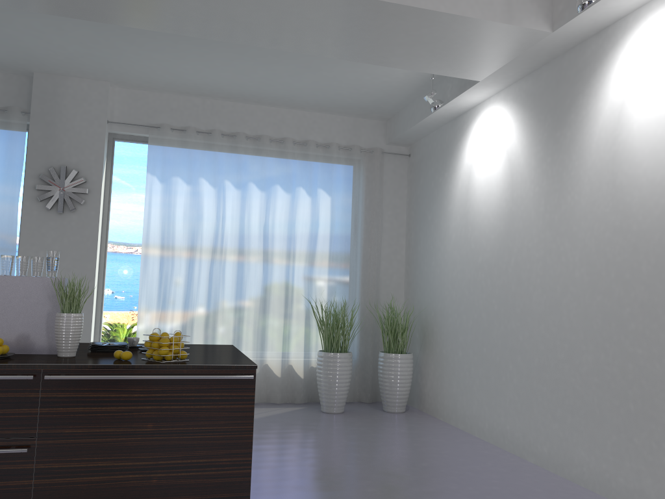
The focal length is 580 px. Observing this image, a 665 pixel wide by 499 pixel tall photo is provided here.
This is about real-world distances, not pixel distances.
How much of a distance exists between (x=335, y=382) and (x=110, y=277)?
275 centimetres

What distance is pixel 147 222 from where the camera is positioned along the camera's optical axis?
21.0 ft

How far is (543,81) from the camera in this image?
15.5 ft

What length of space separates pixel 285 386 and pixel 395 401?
129 centimetres

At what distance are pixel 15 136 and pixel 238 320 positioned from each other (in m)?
3.06

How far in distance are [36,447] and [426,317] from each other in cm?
449

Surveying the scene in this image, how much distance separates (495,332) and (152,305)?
363 centimetres

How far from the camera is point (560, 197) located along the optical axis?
4412 mm

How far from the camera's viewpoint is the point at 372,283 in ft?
23.1

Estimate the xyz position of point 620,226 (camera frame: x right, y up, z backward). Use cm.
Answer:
(190, 15, -381)

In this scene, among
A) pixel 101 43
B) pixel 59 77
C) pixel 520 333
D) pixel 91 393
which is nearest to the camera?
pixel 91 393

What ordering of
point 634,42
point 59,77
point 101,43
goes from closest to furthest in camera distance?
point 634,42 → point 101,43 → point 59,77

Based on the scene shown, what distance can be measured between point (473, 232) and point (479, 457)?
2.10 meters

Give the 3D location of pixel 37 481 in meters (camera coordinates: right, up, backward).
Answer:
(-1.47, -1.15, -2.87)

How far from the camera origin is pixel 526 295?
4753 millimetres

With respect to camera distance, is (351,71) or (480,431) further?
(351,71)

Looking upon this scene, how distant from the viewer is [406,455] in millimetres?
4650

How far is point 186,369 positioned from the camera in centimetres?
310

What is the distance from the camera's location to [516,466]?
4.44 meters

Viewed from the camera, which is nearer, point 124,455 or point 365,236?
point 124,455

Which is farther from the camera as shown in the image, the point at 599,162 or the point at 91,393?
the point at 599,162

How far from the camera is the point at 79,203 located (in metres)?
6.13

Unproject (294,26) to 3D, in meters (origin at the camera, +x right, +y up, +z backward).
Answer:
(-0.28, 1.62, -4.20)
